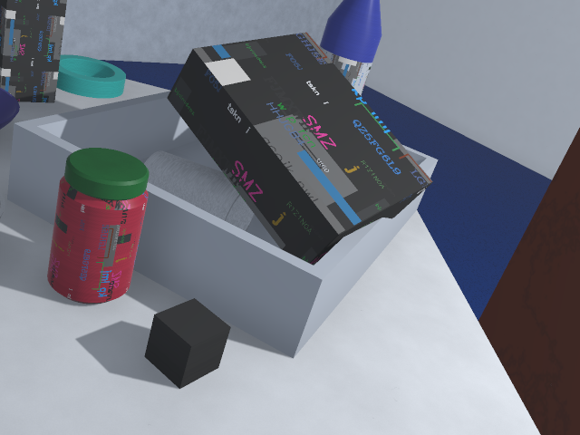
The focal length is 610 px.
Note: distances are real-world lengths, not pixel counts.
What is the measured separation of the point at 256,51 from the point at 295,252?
0.195 meters

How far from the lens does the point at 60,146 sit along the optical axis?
0.512 meters

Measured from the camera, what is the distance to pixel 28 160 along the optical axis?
1.747ft

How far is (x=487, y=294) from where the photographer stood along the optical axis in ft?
6.864

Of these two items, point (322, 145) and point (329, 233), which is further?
point (322, 145)

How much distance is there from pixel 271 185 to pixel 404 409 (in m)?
0.207

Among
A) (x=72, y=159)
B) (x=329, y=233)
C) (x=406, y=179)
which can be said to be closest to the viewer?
(x=72, y=159)

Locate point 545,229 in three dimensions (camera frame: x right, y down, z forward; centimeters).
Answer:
(45.3, 2.2, 109.1)

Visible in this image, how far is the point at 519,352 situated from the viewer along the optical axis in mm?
1084

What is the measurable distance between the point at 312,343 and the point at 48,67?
1.640 feet

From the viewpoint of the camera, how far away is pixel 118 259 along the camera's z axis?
1.473 feet

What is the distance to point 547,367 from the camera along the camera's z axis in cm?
100.2

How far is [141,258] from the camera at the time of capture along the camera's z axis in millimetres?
511

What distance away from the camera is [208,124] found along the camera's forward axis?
1.784 ft

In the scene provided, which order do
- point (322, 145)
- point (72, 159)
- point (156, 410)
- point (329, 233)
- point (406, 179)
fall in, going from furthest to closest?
point (406, 179), point (322, 145), point (329, 233), point (72, 159), point (156, 410)

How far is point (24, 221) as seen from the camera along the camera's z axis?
53.6cm

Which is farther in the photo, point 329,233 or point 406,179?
point 406,179

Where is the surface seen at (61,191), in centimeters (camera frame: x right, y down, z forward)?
(-16.0, -1.8, 42.9)

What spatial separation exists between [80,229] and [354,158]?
250 mm

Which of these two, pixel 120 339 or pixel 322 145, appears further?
pixel 322 145

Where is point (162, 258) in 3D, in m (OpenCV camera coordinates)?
(-0.104, 0.034, 0.502)

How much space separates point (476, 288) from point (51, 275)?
184.9 centimetres

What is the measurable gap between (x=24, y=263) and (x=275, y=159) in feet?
0.705
